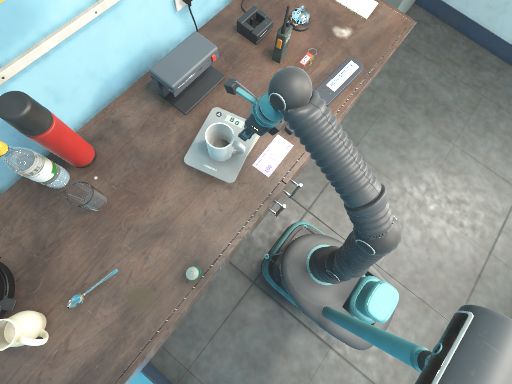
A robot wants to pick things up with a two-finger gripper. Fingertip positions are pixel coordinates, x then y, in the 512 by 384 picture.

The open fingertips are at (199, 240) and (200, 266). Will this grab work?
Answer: No

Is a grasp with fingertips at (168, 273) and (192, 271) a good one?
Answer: No

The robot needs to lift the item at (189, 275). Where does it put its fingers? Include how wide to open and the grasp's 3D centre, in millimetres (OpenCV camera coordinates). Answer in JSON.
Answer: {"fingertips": [[192, 263], [195, 283]], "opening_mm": 51, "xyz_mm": [-163, 214, 680]}

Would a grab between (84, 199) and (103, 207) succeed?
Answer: Yes

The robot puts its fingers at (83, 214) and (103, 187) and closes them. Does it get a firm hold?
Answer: Yes

